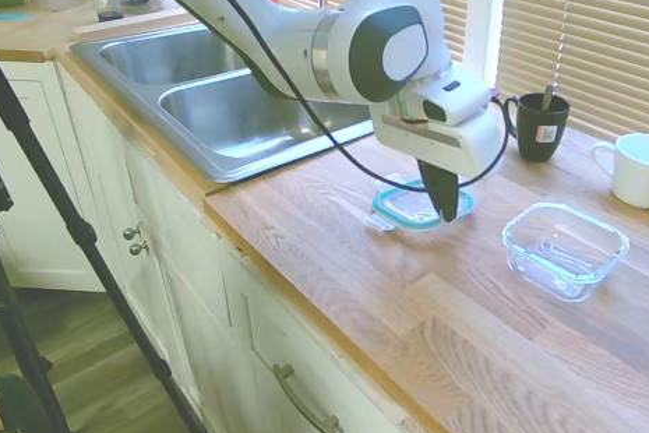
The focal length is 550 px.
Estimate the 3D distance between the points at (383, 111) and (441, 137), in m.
0.11
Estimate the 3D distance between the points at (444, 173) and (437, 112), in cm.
11.7
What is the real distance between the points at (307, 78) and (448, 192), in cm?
25.7
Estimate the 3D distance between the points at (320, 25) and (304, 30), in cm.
2.0
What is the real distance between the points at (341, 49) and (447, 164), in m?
0.21
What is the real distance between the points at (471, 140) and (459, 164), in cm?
5.2
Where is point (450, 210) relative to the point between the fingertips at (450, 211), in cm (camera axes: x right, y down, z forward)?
-0.2, -0.3, -1.6
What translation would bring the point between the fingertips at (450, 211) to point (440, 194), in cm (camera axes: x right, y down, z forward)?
-1.6, -2.4, -2.5
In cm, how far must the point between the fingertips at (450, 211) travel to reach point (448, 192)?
4.6
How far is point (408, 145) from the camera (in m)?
0.69
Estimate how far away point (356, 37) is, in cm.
49.2
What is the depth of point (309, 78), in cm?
53.6
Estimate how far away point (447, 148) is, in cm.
62.9
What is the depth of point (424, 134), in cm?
65.2
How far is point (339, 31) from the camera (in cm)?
50.2
